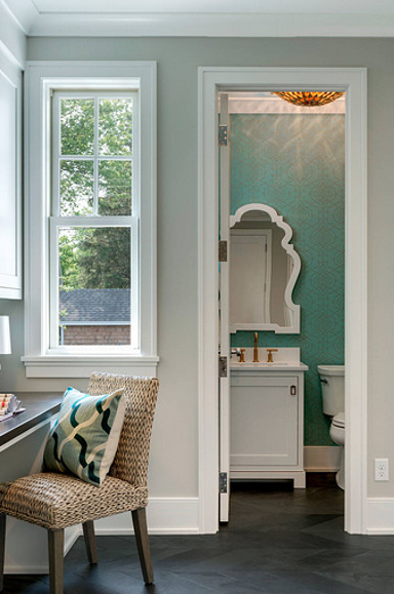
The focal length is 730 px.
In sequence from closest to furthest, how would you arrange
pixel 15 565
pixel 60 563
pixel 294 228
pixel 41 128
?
pixel 60 563
pixel 15 565
pixel 41 128
pixel 294 228

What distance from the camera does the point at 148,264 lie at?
3949mm

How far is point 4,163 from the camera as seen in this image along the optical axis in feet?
12.0

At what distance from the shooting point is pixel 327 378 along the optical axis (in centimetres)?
519

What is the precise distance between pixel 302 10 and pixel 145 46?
2.83 ft

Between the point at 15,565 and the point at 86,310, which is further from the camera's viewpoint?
the point at 86,310

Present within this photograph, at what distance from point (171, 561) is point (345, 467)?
44.1 inches

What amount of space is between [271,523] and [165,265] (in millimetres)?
1606

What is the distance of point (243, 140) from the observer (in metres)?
5.45

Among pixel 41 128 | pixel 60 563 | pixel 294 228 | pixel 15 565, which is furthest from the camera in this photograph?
pixel 294 228

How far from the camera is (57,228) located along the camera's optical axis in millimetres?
4076

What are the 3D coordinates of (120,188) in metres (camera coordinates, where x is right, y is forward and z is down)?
(-0.42, 4.07, -0.60)

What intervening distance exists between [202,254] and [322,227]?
5.80 ft

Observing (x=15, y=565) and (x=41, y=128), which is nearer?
(x=15, y=565)

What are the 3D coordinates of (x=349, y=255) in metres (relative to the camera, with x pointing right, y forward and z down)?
(0.83, 3.93, -0.22)

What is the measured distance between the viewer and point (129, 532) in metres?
3.95

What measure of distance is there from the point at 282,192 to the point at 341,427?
1809mm

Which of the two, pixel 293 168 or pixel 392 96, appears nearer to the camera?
pixel 392 96

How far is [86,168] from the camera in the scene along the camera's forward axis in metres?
4.09

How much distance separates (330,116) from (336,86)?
1.46m

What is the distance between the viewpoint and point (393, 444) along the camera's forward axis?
3888 millimetres

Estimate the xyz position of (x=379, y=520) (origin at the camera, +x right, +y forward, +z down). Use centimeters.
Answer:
(99, 387, 122)

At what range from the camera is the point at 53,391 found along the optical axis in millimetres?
3930
